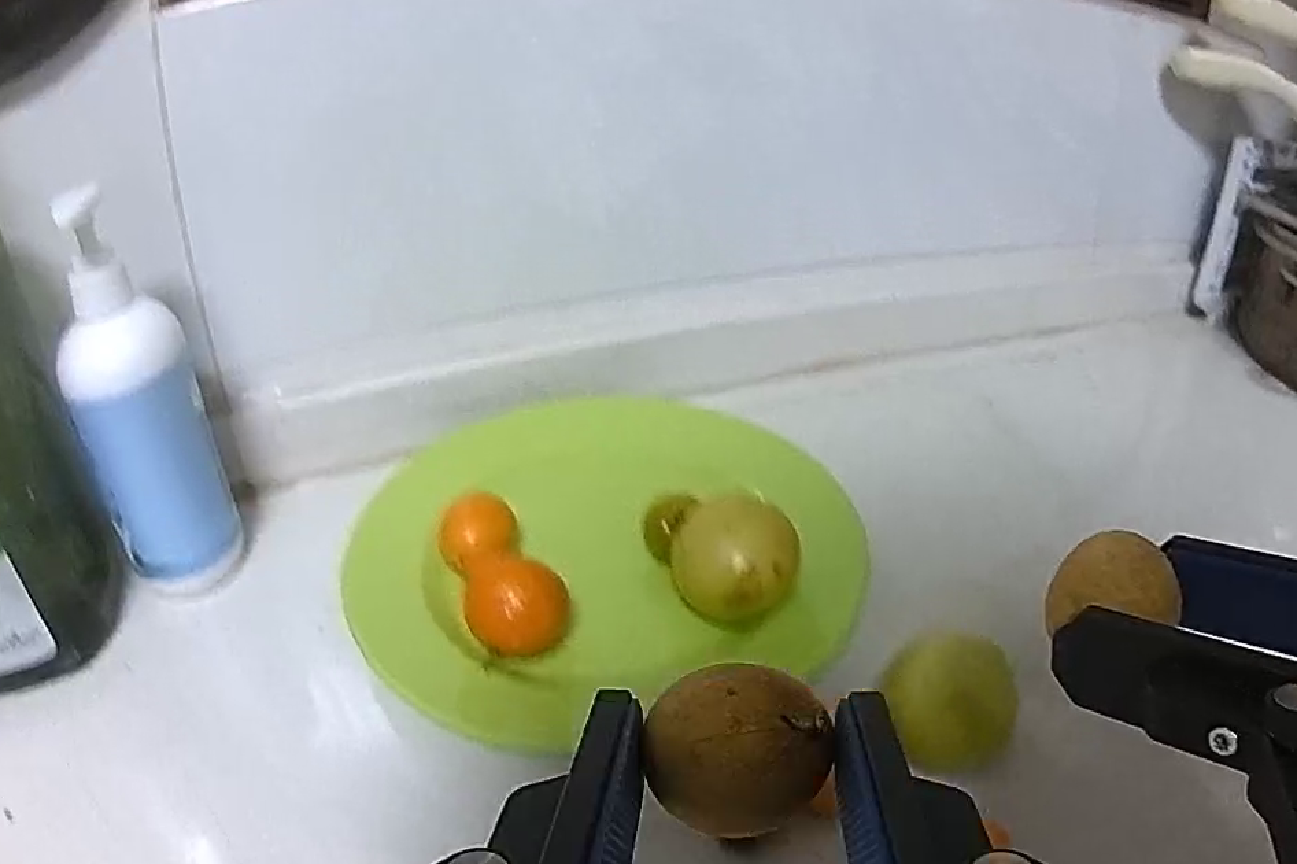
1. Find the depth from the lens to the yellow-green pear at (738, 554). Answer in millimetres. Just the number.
309
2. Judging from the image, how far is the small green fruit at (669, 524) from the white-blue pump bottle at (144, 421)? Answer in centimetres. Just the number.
22.4
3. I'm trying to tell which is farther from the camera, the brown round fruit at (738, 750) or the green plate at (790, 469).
green plate
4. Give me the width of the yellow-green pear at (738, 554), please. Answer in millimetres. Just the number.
50
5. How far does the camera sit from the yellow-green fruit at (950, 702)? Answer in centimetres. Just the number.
26.8
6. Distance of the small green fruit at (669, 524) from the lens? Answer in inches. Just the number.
13.7
